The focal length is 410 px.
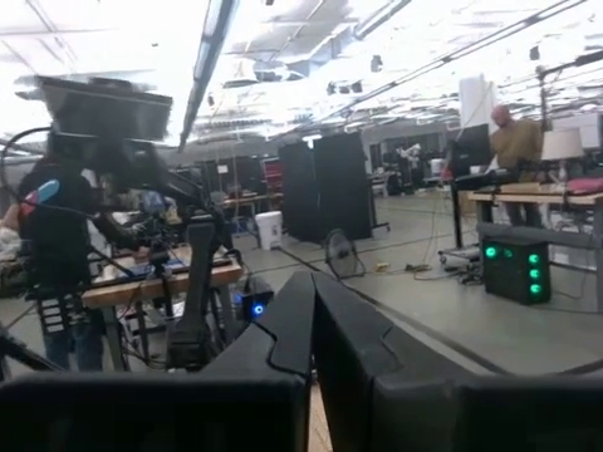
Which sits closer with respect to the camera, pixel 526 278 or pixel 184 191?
pixel 184 191

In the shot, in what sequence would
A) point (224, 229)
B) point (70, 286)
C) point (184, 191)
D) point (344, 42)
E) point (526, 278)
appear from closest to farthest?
point (184, 191) < point (224, 229) < point (70, 286) < point (526, 278) < point (344, 42)

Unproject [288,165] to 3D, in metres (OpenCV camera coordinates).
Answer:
(-0.198, -0.855, 5.673)

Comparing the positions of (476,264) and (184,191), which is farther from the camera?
(476,264)

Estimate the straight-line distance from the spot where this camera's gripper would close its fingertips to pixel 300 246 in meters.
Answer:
5.932

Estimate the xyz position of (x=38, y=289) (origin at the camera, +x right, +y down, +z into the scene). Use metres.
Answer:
(-1.313, 0.316, 1.921)

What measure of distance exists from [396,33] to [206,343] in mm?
5395

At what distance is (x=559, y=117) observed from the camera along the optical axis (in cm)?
375.0

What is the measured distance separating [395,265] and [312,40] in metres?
3.061

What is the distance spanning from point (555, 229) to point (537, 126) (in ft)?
3.057

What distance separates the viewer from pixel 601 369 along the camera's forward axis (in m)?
2.423

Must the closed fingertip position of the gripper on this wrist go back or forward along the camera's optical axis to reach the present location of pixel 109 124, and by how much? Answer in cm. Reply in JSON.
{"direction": "forward", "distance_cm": 44.8}

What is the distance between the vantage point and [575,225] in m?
3.504

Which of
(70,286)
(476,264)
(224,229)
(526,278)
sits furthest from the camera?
(476,264)

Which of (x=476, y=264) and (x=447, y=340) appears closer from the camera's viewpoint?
(x=447, y=340)

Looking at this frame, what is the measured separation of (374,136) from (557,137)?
9.206 ft

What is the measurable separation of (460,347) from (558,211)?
1.665m

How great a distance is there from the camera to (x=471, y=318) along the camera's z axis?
3.334 meters

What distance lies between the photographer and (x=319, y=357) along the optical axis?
9.2cm

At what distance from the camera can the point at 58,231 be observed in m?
1.956

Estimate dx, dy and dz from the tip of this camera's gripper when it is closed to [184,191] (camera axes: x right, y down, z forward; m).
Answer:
(-0.235, -0.086, 0.672)

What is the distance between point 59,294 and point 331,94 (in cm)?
453.6

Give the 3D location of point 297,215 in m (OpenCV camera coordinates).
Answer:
(-0.077, -0.155, 5.827)

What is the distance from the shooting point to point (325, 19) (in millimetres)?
4868

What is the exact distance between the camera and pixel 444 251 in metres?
4.858

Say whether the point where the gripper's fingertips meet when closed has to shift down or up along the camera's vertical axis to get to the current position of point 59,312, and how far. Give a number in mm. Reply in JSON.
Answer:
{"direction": "down", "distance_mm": 419}

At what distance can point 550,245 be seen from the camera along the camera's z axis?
3557 mm
